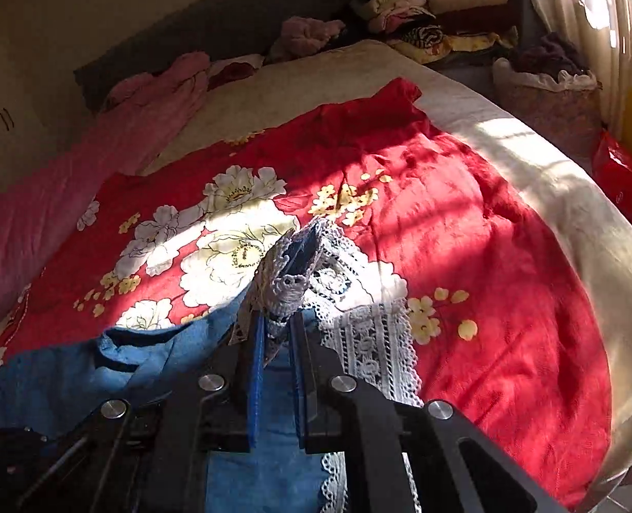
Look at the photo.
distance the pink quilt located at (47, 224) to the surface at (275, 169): 0.570 m
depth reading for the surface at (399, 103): 0.494 m
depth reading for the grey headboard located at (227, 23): 1.516 m
